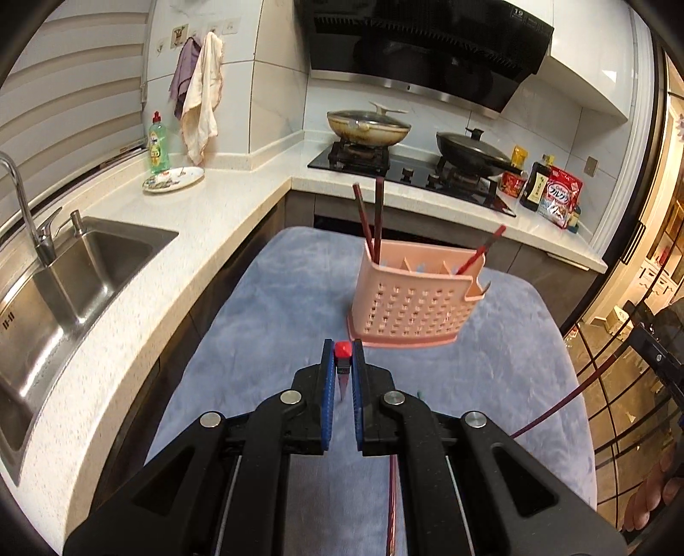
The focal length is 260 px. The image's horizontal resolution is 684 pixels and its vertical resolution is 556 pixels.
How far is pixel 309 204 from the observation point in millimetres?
791

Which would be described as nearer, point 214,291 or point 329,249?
point 214,291

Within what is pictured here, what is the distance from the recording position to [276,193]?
650 mm

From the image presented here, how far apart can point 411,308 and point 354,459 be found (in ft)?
0.670

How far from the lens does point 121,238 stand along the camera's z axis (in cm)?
43.4

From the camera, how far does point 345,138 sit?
2.846ft

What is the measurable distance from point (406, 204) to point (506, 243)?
15.13 inches

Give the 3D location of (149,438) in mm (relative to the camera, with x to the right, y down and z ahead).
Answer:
(-278, 231, 248)

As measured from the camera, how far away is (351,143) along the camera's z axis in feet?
2.917

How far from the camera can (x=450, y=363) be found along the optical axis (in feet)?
1.231

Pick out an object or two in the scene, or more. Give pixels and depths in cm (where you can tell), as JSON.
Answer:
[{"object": "red chopstick", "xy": [342, 350]}, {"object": "pink utensil basket", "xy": [413, 306], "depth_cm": 33.1}]

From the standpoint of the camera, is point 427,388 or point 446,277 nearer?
point 446,277

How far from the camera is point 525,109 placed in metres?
0.874

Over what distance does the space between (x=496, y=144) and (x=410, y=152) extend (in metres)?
0.465

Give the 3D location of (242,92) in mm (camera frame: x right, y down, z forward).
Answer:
(-292, -537, 582)

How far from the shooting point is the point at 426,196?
75.4 cm

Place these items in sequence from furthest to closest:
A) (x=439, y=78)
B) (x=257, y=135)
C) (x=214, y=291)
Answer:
(x=439, y=78) > (x=257, y=135) > (x=214, y=291)

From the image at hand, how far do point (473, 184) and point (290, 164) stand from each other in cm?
70.0
